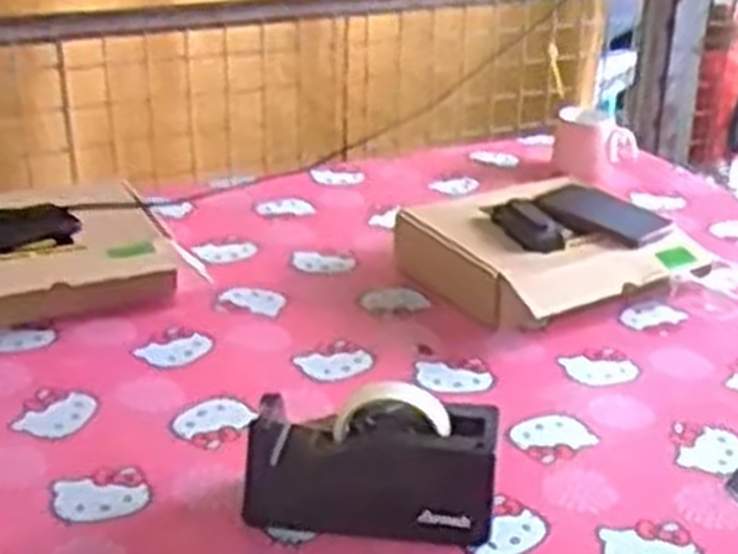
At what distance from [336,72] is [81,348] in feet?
2.346

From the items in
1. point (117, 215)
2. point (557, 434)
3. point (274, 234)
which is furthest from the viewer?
point (274, 234)

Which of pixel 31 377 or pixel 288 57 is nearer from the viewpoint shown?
pixel 31 377

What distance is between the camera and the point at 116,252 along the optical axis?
1289 mm

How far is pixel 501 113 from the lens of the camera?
6.239ft

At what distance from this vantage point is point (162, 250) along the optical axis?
4.266 ft

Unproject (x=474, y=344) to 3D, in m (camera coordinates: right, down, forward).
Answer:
(0.114, 0.073, 1.261)

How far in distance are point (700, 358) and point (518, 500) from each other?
13.58 inches

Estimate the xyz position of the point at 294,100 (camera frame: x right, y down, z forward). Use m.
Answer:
(-0.110, -0.264, 1.787)

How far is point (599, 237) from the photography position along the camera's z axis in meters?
1.323

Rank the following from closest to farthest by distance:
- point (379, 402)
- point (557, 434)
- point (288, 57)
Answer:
point (379, 402) → point (557, 434) → point (288, 57)

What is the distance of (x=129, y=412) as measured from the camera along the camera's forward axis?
1103 millimetres

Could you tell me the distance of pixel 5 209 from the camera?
1.386 meters

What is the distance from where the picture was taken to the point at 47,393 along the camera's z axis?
1149 millimetres

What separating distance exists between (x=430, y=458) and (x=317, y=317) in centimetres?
41.4

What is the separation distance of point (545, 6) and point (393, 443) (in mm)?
1152

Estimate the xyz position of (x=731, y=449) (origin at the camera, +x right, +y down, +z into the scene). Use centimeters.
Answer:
(33.8, 16.1, 106.3)

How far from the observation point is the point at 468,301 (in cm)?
134.5

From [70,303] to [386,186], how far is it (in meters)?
0.545

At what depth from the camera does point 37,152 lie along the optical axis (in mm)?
1626

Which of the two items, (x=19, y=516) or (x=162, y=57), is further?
(x=162, y=57)

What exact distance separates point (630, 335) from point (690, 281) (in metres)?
0.134

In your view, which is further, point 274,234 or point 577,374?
point 274,234
